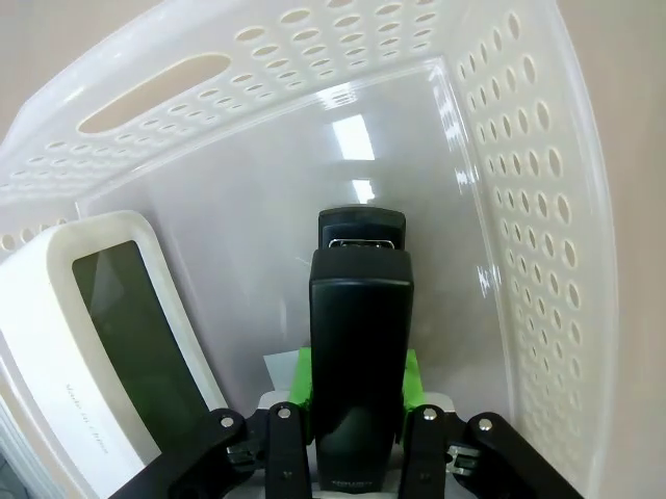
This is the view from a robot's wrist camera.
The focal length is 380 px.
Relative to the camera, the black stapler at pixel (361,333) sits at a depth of 9.4 centimeters.
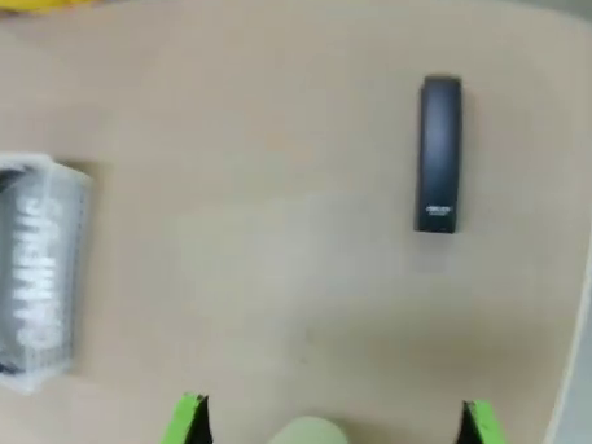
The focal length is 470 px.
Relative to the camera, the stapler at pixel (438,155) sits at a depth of 31.8 centimeters.
